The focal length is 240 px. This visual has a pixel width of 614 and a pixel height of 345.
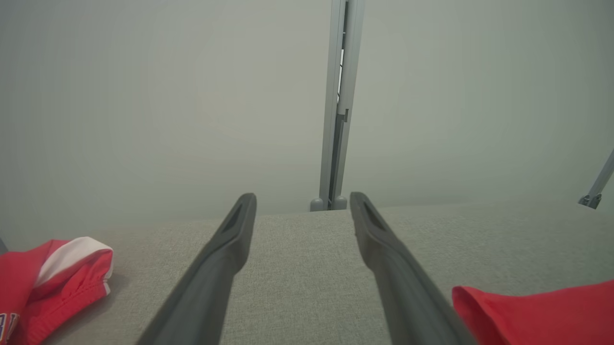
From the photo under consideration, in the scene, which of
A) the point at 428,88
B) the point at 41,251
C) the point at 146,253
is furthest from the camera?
the point at 428,88

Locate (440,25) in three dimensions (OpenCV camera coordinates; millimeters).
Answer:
(327, -383, 555)

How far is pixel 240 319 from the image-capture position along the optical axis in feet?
0.722

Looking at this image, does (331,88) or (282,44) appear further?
(331,88)

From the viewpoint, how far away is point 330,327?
214mm

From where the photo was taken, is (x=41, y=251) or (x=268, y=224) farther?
(x=268, y=224)

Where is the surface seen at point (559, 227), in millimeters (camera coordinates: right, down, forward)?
(437, 78, 383)

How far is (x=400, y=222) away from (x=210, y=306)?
0.381m

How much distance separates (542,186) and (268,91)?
989mm

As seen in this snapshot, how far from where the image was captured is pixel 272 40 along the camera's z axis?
52.5cm

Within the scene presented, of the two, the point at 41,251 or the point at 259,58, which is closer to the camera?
the point at 41,251

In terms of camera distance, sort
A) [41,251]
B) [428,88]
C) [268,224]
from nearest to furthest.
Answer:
[41,251], [268,224], [428,88]

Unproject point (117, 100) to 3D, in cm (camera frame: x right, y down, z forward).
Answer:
(-43.7, -19.2, 53.3)

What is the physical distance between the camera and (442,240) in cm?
33.8

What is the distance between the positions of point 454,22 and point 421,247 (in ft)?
1.880

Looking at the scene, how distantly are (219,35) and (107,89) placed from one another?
286 millimetres

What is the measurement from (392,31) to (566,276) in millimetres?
566

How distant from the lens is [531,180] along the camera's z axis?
0.783 metres

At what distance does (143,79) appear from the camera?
523 millimetres

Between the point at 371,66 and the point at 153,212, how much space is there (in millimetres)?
712

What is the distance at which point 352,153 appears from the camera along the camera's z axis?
0.681 metres

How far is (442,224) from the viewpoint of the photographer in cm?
38.6

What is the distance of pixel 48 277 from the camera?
219 mm
